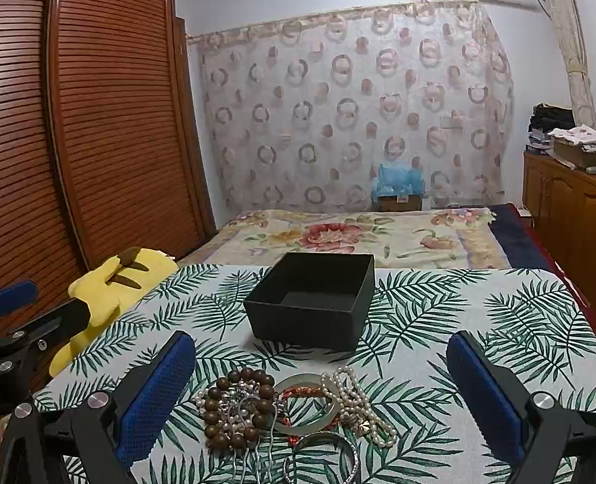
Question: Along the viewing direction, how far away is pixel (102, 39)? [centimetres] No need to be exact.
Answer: 81 cm from the camera.

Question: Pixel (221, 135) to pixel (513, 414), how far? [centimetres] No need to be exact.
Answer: Around 254 cm.

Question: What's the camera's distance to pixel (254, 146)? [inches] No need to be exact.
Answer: I'd estimate 91 in.

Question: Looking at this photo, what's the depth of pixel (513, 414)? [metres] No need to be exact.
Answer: About 0.06 m.

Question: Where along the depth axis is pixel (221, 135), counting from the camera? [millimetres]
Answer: The camera is 2335 mm from pixel (221, 135).

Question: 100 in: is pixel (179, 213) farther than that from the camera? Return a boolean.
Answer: false

